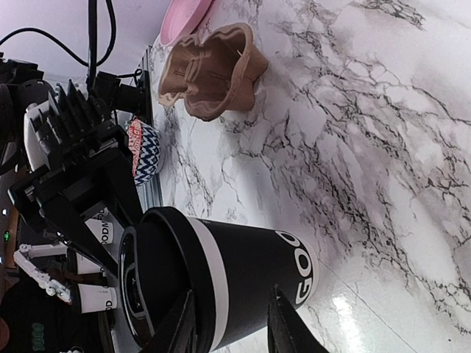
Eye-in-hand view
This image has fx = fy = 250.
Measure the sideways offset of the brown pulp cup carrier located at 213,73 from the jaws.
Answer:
0.018 m left
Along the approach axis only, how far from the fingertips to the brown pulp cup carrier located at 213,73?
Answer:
0.242 m
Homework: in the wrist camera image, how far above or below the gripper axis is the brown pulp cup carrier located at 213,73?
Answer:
0.071 m up
